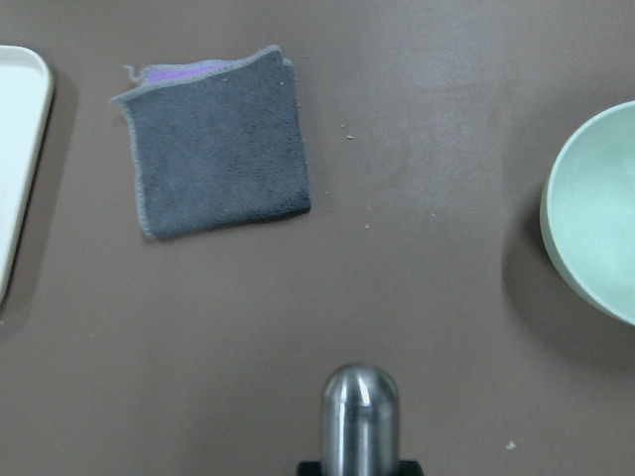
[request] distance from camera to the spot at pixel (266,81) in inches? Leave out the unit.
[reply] 13.1
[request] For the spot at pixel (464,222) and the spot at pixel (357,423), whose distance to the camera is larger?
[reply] spot at pixel (464,222)
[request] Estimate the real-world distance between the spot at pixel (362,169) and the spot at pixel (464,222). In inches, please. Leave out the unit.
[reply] 3.2
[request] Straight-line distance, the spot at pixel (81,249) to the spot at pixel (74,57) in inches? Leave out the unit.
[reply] 6.2
